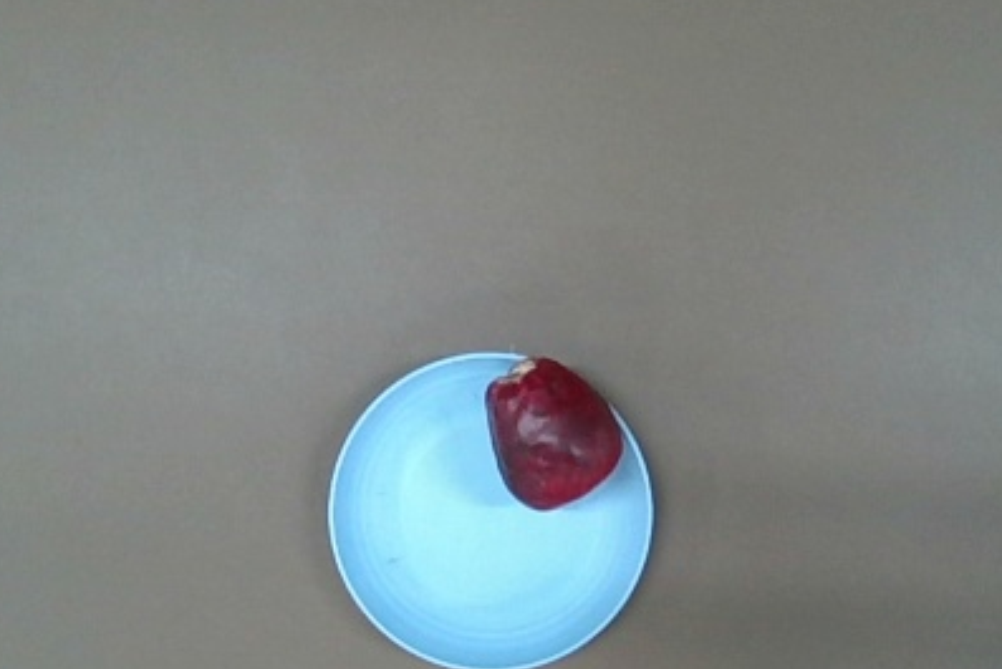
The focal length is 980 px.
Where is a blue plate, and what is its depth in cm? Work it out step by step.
Position in the image: (490, 584)
Edge pixels: (349, 433), (624, 602)
Apparent span = √((624 - 349)² + (602 - 433)²) = 323 px
Physical span ≈ 20.1 cm
Distance = focal length × physical span / apparent span = 980 × 20.1 / 323 = 61.0 cm
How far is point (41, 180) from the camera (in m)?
0.60
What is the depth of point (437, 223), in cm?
61.0
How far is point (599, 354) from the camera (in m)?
0.62
